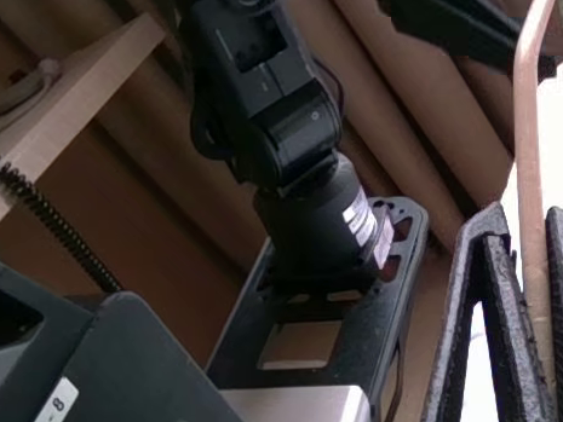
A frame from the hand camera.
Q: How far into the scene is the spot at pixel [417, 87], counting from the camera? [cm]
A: Depth: 151.8 centimeters.
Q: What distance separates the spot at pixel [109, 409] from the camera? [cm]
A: I'd say 32.1 centimeters.
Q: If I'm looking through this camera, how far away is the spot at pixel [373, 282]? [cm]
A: The depth is 64.6 centimeters.
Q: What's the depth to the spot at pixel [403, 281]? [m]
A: Close to 0.633 meters.
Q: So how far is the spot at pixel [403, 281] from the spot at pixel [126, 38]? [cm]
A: They're about 98.4 centimeters apart.
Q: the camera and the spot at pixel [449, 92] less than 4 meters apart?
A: yes
